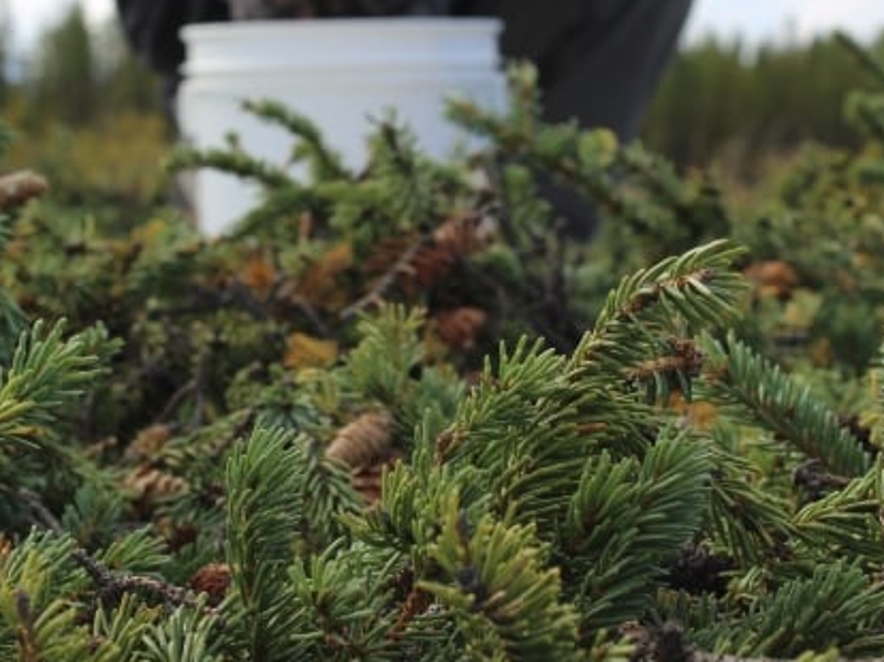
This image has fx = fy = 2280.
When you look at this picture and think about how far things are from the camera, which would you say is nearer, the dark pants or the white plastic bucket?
white plastic bucket
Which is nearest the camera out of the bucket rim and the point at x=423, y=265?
point at x=423, y=265
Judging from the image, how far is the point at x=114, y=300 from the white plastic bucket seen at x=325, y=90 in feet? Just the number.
2.3
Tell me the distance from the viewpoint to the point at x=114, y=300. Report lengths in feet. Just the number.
4.3
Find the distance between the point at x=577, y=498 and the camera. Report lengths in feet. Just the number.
3.3
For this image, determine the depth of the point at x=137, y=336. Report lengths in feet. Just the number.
4.3
